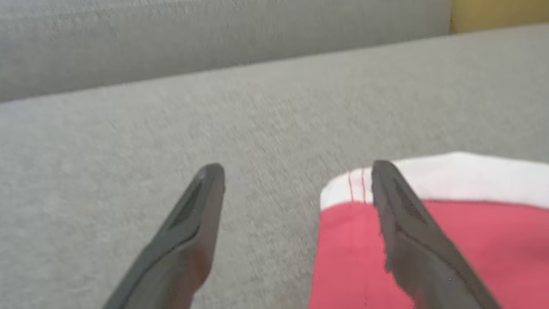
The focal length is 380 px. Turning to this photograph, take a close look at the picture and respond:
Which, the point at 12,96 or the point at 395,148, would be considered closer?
the point at 395,148

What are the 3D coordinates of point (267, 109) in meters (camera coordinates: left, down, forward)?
(0.003, -0.023, 0.199)

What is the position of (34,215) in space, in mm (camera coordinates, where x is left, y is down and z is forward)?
(90, 23, 147)

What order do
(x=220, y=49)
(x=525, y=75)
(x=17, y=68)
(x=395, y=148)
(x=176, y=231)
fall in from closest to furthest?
(x=176, y=231)
(x=395, y=148)
(x=525, y=75)
(x=17, y=68)
(x=220, y=49)

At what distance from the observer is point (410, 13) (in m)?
0.419

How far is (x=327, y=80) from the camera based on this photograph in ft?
0.731

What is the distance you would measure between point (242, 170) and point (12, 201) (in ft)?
0.293

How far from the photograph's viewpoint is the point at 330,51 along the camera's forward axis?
1.273ft

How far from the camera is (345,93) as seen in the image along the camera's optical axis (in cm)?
21.3

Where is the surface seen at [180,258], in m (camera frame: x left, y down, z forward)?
(0.018, 0.020, 0.076)

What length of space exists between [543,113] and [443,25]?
0.298m

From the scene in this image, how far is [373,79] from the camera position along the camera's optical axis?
22.7 cm

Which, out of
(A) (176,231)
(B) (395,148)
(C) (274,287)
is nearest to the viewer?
(A) (176,231)

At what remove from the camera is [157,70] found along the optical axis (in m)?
0.330

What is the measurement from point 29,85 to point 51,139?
162 mm

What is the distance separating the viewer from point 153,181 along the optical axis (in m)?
0.161

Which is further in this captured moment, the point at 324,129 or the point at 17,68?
the point at 17,68

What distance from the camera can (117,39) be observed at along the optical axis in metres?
0.312

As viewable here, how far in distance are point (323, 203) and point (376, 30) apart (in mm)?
307

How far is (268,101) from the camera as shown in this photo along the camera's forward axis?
204 millimetres

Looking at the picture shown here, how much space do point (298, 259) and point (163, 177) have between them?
2.59 inches

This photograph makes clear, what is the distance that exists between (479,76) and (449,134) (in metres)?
0.073
